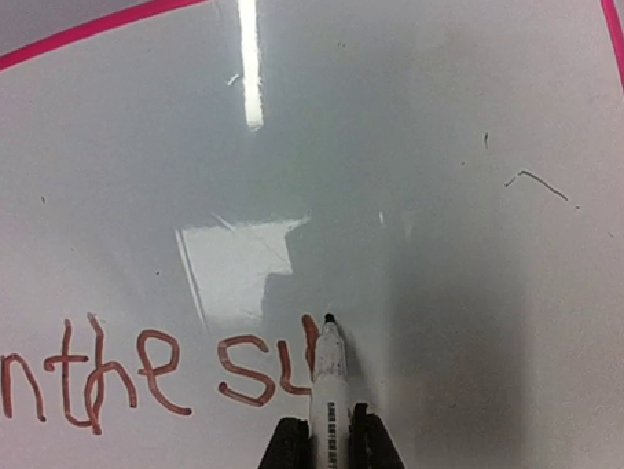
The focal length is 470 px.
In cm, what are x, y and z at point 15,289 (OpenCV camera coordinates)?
(-11.5, 2.3, 16.0)

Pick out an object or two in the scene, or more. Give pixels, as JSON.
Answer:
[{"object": "marker", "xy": [330, 370]}]

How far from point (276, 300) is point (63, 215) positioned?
82mm

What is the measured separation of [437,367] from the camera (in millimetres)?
151

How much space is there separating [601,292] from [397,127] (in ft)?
0.300

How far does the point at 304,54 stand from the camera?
142mm

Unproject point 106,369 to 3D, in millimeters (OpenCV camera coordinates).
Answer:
(-76, 51, 161)

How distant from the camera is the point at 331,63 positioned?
0.142 metres

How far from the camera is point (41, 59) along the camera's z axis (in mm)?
148

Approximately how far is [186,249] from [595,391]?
0.155m

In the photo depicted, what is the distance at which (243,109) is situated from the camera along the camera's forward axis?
0.478 feet

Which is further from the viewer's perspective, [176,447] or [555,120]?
[176,447]

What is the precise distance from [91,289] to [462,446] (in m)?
0.143

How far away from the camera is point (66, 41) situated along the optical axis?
0.482 feet

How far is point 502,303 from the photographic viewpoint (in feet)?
0.481

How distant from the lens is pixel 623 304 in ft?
0.470

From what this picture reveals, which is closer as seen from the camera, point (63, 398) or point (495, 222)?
point (495, 222)
